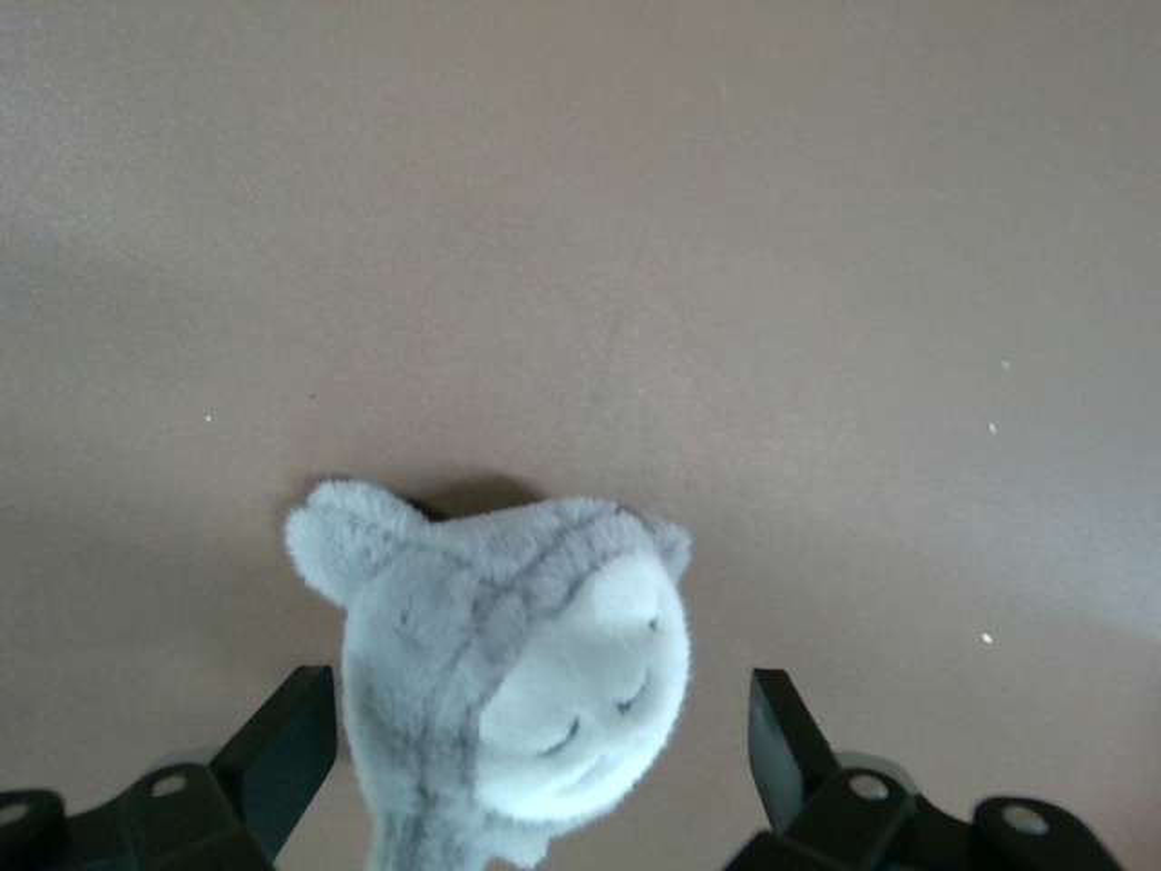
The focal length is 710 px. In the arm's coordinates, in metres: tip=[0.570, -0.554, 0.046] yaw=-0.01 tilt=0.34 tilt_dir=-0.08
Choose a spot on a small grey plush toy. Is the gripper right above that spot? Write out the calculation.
Small grey plush toy: pixel (517, 639)
Going straight down, the gripper lands at: (542, 709)
Gap right in the picture ≈ -0.006 m
Gap up in the picture ≈ 0.020 m
Picture right, in the arm's axes = (cos(yaw), sin(yaw)) = (cos(-0.01), sin(-0.01)) = (1.000, -0.010)
Picture up, in the arm's axes = (-sin(yaw), cos(yaw)) = (0.010, 1.000)
Move = gap right × picture right + gap up × picture up = -0.006 × (1.000, -0.010) + 0.020 × (0.010, 1.000) = (-0.006, 0.020) m
Goal = tip + move = (0.570, -0.554) + (-0.006, 0.020) = (0.564, -0.534) m
Distance to move = √((-0.006)² + 0.020²) = 0.021 m
Lined up (within 0.02 m)? 0.021 ≥ 0.02, so no
